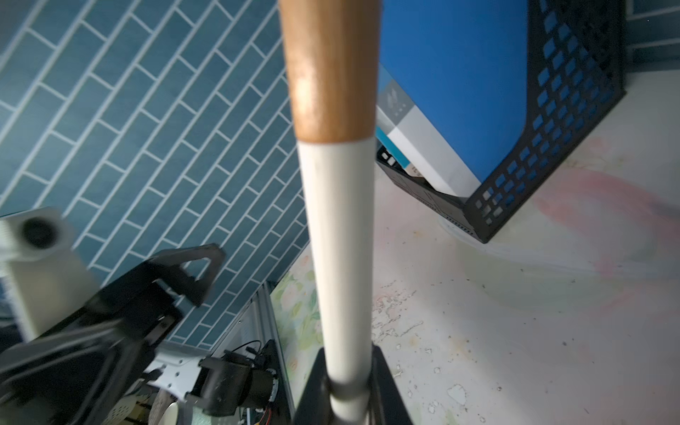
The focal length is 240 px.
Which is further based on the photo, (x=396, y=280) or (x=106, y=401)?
(x=396, y=280)

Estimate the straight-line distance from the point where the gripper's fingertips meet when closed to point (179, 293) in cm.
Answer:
20.5

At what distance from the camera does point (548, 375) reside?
0.242 m

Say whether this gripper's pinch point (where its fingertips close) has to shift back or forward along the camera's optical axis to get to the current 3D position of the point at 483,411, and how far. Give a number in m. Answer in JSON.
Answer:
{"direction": "forward", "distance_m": 0.166}

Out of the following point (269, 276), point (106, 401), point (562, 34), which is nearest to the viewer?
point (106, 401)

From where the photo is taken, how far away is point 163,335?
0.203 m

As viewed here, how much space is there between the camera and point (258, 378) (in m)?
0.447

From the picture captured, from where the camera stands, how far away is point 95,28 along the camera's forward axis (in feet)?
1.367

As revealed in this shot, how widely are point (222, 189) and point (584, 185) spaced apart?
67.9 centimetres

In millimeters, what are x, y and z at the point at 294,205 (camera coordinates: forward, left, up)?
(699, 141, 39)

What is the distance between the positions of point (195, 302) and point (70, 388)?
10.3 centimetres

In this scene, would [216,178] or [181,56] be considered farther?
[216,178]

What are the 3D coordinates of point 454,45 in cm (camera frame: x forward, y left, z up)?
(27.0, -12.5, 18.4)

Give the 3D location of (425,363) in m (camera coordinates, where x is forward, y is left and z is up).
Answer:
(0.324, -0.111, -0.181)

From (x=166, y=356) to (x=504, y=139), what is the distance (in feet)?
1.890

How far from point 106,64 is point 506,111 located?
2.180 ft

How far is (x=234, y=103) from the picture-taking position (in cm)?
54.5

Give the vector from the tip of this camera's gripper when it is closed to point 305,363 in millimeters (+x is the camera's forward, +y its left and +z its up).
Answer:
(370, 73, -209)

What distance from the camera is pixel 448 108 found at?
298 millimetres

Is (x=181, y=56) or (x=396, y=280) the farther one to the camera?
(x=181, y=56)

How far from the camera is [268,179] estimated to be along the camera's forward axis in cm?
64.1

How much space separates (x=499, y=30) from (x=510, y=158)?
0.133 m

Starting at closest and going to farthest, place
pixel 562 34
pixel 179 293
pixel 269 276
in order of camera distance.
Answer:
1. pixel 179 293
2. pixel 562 34
3. pixel 269 276

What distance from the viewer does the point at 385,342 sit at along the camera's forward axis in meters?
0.376

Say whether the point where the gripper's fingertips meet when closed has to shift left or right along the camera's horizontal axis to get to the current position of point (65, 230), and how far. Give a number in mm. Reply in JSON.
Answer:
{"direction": "left", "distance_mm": 201}

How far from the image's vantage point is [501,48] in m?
0.266

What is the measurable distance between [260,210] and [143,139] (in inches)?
11.13
